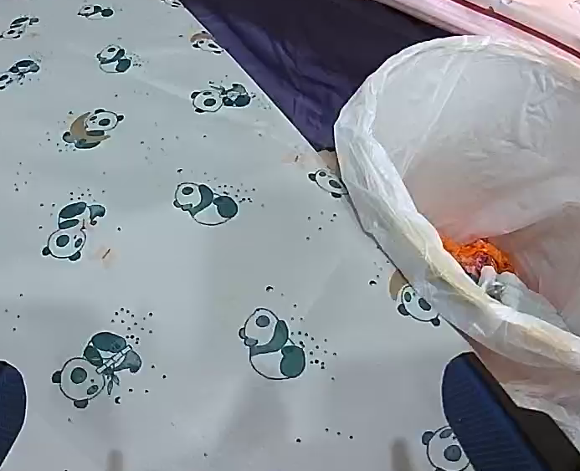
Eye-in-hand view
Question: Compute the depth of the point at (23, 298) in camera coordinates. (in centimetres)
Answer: 20.8 cm.

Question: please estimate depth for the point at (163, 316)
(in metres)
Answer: The point at (163, 316) sits about 0.210 m away.

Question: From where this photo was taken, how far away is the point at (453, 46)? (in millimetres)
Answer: Roughly 324 mm.

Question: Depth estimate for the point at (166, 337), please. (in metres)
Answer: About 0.205 m.

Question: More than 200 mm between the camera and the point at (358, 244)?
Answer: yes

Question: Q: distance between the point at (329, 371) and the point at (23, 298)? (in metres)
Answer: Just about 0.138 m.

